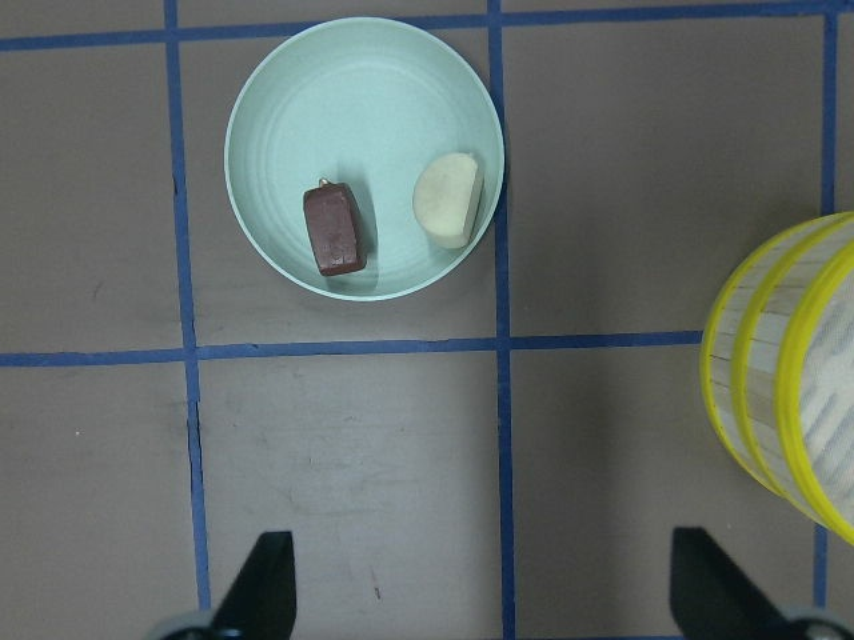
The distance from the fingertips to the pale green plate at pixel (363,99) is 378 mm.
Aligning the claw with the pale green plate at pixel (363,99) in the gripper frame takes 62 mm to the left and 191 mm up.
